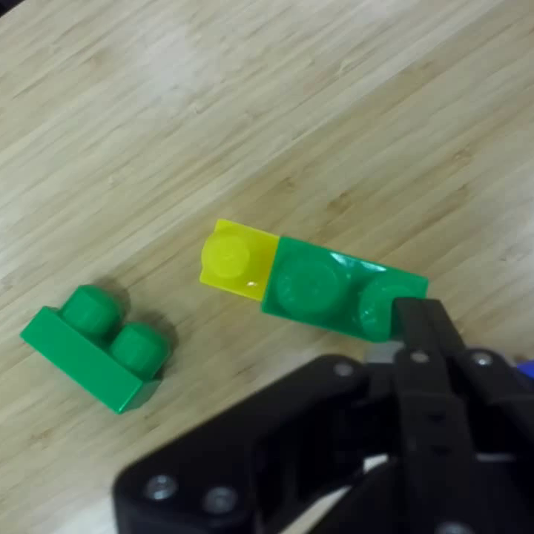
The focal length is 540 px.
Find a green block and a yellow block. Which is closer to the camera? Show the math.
Green block: pixel (331, 290), depth ≈ 20.8 cm
Yellow block: pixel (239, 247), depth ≈ 23.4 cm
Depths: 20.8 < 23.4
Closer to the camera: green block
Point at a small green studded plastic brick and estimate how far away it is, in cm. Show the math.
Position in the image: (110, 357)
Endpoints: (56, 309), (155, 388)
Size in pixels = sqrt((155 - 56)^2 + (388 - 309)^2) = 127 px
Actual size ≈ 6.2 cm
Distance = focal length * actual size / size in pixels = 540 * 6.2 / 127 = 26.4 cm
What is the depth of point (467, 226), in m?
0.282
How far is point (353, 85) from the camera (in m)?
0.288
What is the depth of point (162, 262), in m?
0.291
